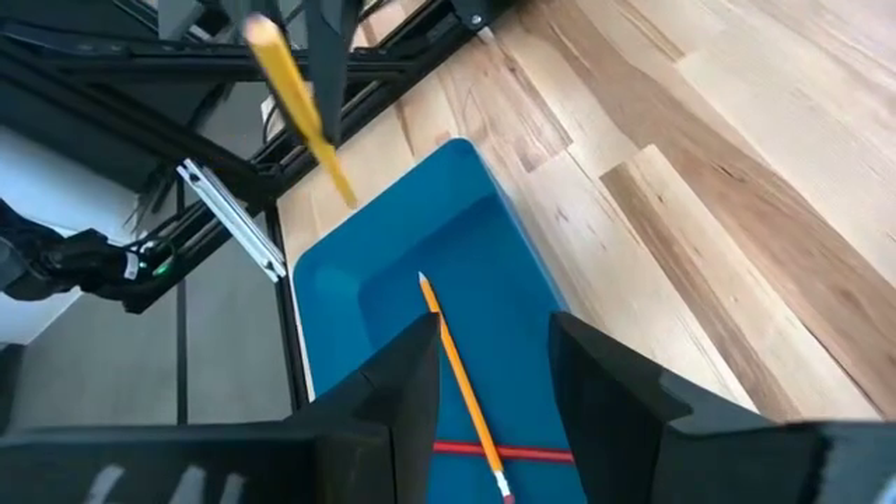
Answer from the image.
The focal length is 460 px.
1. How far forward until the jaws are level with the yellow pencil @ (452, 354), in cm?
Around 20.2 cm to go.
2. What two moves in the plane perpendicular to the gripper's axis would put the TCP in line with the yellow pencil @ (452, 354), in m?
Move 0.013 m to the left and 0.140 m down.
